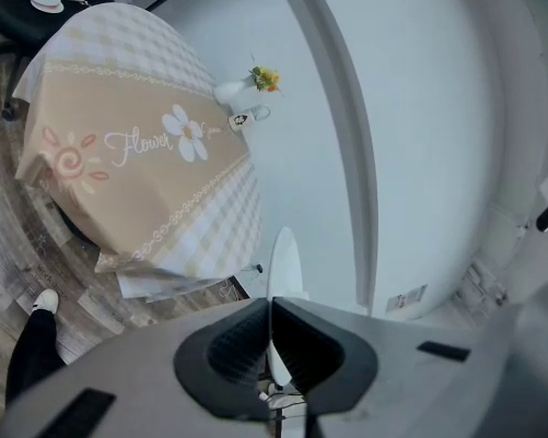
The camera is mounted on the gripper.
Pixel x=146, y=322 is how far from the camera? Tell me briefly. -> 66.2cm, roughly.
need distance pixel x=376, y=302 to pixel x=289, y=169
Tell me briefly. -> Somewhere around 149.3cm.
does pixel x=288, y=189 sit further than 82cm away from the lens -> Yes.
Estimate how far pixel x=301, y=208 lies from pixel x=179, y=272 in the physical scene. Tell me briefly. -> About 93.0cm.
